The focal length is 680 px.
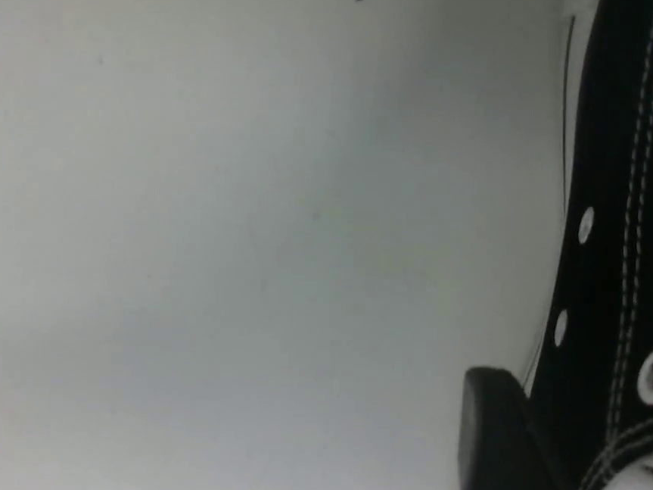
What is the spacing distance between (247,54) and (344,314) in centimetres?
8.7

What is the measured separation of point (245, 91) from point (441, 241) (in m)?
0.077

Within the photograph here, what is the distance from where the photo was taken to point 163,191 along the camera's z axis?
218 millimetres

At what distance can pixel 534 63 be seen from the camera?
0.687ft

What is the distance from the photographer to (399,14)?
0.692 ft

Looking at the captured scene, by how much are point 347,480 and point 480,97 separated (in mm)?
129

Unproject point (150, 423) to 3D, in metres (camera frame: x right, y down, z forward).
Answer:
(-0.058, 0.059, 0.226)

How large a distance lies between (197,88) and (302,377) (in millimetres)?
98

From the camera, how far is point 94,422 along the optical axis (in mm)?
227

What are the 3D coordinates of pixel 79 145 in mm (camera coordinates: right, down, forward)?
(-79, -32, 219)

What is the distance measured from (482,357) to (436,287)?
27mm

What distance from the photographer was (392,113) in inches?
8.38

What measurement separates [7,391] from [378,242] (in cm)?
13.3

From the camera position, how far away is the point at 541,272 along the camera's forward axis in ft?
0.705

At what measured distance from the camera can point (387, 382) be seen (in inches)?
8.66

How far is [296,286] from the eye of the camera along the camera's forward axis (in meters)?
0.219

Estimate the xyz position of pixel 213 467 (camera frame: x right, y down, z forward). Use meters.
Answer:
(-0.037, 0.074, 0.226)

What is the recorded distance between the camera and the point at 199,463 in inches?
8.92
